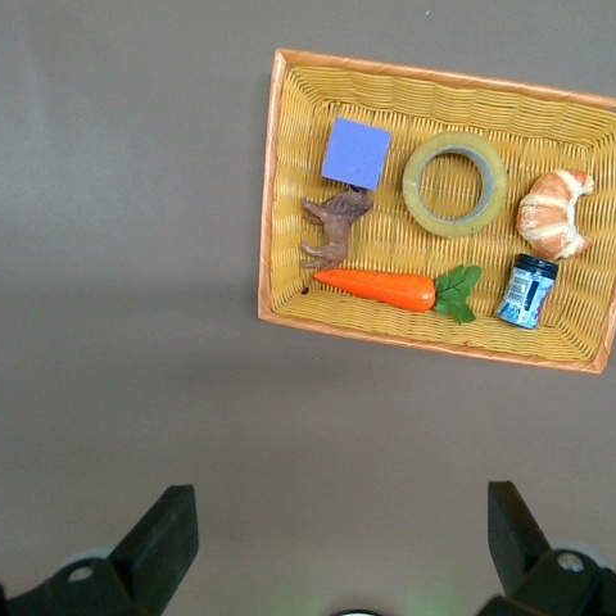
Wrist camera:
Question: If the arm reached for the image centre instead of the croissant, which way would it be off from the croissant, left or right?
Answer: left

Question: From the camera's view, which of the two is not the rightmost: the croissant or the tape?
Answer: the tape

